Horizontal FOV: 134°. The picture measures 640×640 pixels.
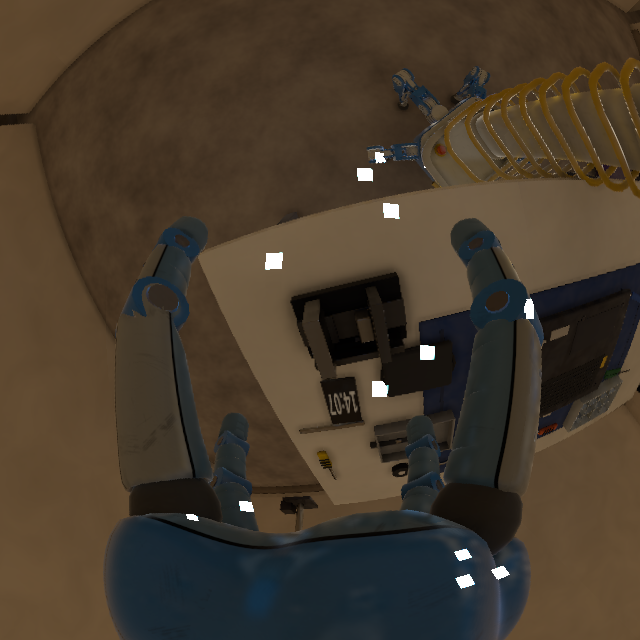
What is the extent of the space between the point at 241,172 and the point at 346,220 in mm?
851

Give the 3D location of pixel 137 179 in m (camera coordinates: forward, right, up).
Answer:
(1.016, -0.906, 0.697)

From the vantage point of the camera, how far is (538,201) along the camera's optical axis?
1.262 ft

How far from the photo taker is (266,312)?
529 millimetres

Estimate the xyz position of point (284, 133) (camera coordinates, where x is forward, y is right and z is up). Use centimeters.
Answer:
(94.6, -14.8, 77.7)

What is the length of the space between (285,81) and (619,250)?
1.32 meters

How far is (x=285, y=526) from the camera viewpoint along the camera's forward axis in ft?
6.43

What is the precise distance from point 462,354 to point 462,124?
2.513 ft

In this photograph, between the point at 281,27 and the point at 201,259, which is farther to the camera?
the point at 281,27

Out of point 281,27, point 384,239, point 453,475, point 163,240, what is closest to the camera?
point 453,475

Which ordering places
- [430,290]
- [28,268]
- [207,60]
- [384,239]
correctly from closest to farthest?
[384,239]
[430,290]
[207,60]
[28,268]

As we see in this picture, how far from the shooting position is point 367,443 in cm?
73.8

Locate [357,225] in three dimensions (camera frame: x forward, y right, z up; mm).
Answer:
(440, 64, 160)

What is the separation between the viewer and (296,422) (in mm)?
694

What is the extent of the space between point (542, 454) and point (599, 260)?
91.48 inches

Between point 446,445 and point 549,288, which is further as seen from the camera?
point 446,445

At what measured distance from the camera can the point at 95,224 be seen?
1.12m

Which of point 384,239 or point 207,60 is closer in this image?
point 384,239

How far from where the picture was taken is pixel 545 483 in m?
1.47

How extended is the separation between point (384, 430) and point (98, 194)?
68.22 inches

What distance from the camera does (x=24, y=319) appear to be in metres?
0.82

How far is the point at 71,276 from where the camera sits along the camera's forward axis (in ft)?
3.90

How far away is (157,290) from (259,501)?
288.7 cm
